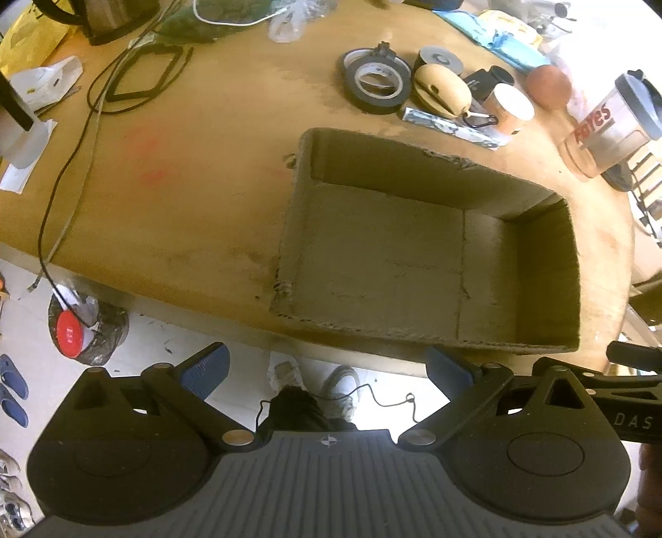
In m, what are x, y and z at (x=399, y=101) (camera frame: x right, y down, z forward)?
(0.074, -0.183, 0.280)

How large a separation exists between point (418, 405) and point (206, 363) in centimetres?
96.7

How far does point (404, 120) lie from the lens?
296 millimetres

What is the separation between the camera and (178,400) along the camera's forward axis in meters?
0.073

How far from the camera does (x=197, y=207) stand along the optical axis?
251mm

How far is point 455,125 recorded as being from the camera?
11.24 inches

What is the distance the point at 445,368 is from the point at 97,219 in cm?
31.7

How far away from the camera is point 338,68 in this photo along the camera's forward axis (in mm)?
310

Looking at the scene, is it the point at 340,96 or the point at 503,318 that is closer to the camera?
the point at 503,318

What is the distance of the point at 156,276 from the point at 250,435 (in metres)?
0.218

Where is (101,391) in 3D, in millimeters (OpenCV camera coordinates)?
(-69, 35, 70)

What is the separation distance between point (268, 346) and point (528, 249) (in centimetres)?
26.0

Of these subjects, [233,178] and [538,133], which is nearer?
[233,178]

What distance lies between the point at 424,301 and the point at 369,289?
0.049 m

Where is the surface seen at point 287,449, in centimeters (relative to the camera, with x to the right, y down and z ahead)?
(-0.9, 3.7, 5.8)

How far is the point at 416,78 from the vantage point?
0.277 meters

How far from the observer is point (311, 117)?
0.939 feet

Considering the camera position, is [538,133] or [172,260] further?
[538,133]

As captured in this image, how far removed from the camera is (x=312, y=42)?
320mm

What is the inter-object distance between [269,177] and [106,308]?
0.808m

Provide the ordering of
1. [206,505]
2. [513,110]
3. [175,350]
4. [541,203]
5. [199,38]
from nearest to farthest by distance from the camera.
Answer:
[206,505]
[541,203]
[513,110]
[199,38]
[175,350]

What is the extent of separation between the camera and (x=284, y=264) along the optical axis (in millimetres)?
177

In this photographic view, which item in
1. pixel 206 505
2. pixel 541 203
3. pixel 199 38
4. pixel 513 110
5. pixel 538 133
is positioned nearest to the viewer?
pixel 206 505
